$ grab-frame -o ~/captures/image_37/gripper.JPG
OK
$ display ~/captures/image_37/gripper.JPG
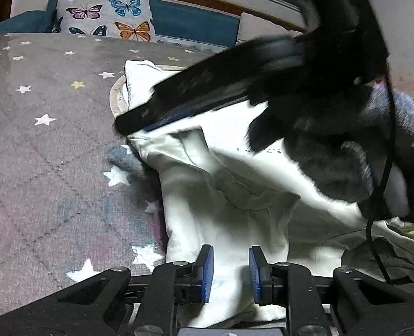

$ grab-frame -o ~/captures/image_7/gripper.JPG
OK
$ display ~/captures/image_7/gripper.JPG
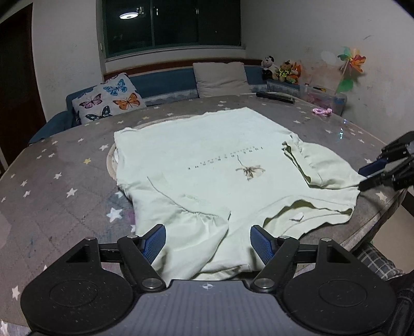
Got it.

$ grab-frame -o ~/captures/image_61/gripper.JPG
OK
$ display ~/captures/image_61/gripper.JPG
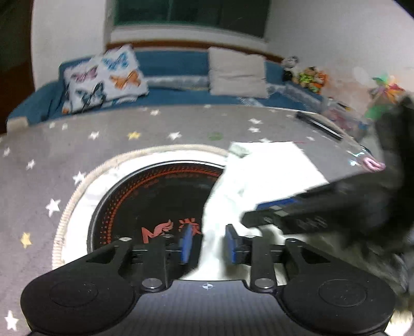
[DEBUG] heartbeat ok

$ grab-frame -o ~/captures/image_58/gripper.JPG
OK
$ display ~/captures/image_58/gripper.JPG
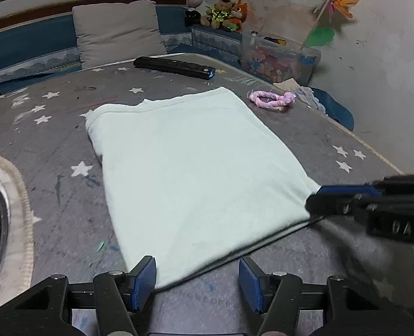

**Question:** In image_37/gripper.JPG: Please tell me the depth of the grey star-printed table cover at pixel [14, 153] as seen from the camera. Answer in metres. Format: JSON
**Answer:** {"estimate_m": 0.209}

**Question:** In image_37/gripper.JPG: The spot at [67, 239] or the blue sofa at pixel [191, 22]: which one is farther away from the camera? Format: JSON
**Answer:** {"estimate": "blue sofa at pixel [191, 22]"}

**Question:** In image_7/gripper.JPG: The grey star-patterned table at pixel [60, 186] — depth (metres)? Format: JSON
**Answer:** {"estimate_m": 0.288}

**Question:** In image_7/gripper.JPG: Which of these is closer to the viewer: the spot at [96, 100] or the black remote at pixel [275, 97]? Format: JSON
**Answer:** {"estimate": "black remote at pixel [275, 97]"}

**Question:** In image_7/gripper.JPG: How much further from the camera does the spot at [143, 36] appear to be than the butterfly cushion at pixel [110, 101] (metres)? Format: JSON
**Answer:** {"estimate_m": 0.560}

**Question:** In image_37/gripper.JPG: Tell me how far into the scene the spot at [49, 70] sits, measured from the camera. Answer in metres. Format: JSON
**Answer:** {"estimate_m": 0.371}

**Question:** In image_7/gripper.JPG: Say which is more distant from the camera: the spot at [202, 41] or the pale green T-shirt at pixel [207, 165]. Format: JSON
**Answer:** {"estimate": "spot at [202, 41]"}

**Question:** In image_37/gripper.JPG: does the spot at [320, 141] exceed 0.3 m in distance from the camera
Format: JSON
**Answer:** {"estimate": false}

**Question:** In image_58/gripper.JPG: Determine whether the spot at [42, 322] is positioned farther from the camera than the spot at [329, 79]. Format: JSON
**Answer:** {"estimate": false}

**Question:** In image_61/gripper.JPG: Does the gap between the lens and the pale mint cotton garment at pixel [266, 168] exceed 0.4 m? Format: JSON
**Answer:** {"estimate": false}

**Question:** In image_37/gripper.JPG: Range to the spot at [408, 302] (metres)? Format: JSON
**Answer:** {"estimate_m": 0.059}

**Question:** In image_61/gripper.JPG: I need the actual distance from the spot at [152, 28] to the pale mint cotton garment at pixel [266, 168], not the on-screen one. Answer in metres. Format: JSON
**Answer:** {"estimate_m": 2.314}

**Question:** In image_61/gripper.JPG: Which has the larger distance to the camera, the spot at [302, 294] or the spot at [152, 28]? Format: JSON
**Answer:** {"estimate": "spot at [152, 28]"}

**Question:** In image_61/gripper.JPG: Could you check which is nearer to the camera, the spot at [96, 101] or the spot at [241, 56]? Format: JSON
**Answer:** {"estimate": "spot at [96, 101]"}

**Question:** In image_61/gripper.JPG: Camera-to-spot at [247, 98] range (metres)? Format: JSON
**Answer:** {"estimate_m": 1.615}

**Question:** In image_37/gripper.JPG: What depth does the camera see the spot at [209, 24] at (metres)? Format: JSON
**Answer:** {"estimate_m": 1.838}

